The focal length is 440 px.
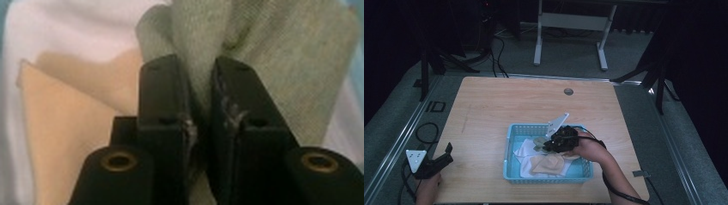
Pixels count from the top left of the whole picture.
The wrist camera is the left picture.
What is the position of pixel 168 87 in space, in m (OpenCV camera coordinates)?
(-0.003, -0.003, 0.094)

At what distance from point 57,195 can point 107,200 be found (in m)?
0.115

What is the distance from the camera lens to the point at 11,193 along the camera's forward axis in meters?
0.188

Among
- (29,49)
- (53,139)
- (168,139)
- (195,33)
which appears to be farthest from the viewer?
(29,49)

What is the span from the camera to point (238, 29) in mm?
128

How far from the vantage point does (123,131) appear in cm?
8.9

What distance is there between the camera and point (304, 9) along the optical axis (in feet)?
0.443

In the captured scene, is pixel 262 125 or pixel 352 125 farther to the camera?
pixel 352 125

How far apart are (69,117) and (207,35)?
88mm

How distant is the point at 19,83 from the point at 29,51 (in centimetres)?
3.2

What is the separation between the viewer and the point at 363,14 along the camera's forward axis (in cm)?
22.2

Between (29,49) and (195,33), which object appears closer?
(195,33)

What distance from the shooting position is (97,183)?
0.221ft

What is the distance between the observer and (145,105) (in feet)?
0.283

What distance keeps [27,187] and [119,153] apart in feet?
0.417

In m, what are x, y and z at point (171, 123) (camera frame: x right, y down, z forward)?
(-0.002, 0.004, 0.081)

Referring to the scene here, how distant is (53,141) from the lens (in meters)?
0.172
